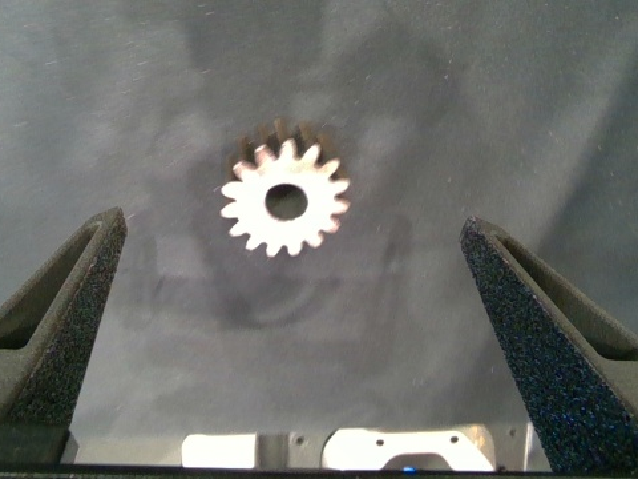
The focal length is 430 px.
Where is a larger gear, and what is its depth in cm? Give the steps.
Location: (289, 172)
Edges: (229, 198), (336, 198)
Size in pixels = 336 - 229 = 107 px
Real size ~ 3.5 cm
Depth = focal length * real size / size in pixels = 430 * 3.5 / 107 = 14.1 cm
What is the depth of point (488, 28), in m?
0.139
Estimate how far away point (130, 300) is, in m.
0.190
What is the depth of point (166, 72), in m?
0.140
